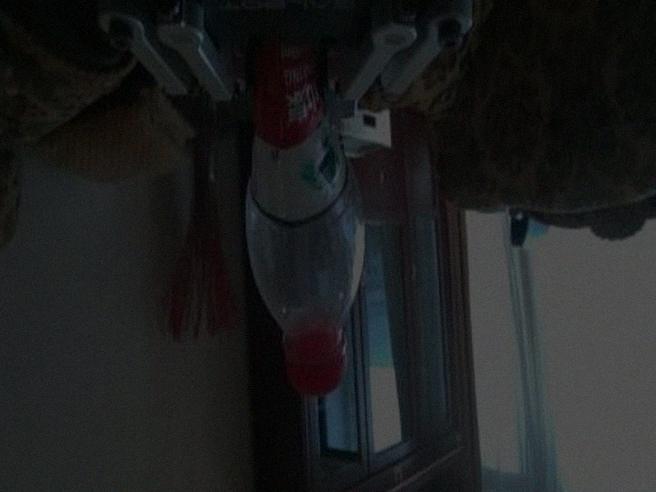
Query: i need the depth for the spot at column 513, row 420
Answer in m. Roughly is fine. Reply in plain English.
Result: 3.3 m.
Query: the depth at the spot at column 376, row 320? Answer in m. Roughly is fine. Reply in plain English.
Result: About 2.9 m.
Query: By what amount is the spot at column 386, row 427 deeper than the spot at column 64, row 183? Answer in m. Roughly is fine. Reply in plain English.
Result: Approximately 0.9 m.
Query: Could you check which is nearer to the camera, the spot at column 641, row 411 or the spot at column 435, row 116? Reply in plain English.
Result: The spot at column 435, row 116, by the look of it.
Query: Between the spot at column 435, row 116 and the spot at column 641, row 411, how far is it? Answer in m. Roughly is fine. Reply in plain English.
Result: Around 2.4 m.
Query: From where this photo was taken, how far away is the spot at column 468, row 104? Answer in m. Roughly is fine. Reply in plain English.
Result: 1.5 m or so.
